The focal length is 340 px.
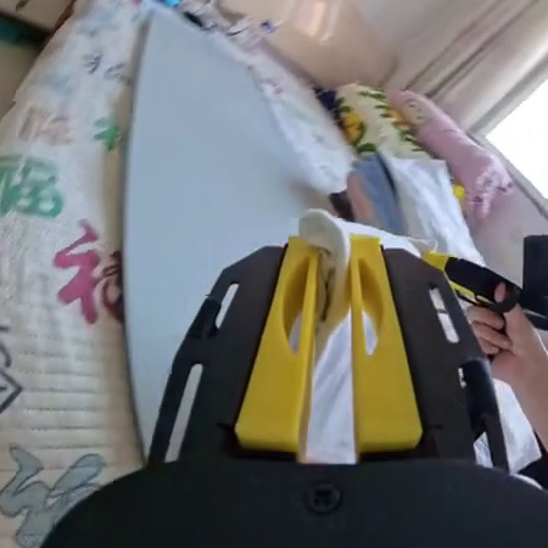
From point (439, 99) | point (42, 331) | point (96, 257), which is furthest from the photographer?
point (439, 99)

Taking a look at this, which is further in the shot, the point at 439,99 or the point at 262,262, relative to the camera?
the point at 439,99

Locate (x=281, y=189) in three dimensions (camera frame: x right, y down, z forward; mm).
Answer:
(15, -184, 731)

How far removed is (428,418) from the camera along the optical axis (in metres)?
0.06

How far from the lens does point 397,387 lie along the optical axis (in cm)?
7.0

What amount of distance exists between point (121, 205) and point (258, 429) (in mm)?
409

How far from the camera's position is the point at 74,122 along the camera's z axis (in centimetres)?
44.4

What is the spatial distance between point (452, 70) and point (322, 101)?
3.424 ft

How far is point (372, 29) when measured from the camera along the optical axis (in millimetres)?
2122

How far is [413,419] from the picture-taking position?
6.4 centimetres

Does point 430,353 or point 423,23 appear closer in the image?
point 430,353

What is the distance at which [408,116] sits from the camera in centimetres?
177.1

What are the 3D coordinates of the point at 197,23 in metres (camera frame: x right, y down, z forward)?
(-0.403, -1.134, 1.304)

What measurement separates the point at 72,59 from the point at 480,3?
9.467 feet

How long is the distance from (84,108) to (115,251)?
0.29 metres

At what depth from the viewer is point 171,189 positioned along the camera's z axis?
0.47 m

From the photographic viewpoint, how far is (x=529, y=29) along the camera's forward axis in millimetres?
1510

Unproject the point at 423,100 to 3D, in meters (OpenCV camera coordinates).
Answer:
(0.894, -1.056, 1.764)

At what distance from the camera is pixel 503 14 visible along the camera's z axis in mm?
1623

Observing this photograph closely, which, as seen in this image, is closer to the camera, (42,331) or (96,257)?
(42,331)

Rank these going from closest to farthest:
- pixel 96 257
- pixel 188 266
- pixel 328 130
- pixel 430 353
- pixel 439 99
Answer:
1. pixel 430 353
2. pixel 96 257
3. pixel 188 266
4. pixel 328 130
5. pixel 439 99

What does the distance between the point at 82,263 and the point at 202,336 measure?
29.8 centimetres

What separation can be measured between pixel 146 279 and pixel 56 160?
0.680ft
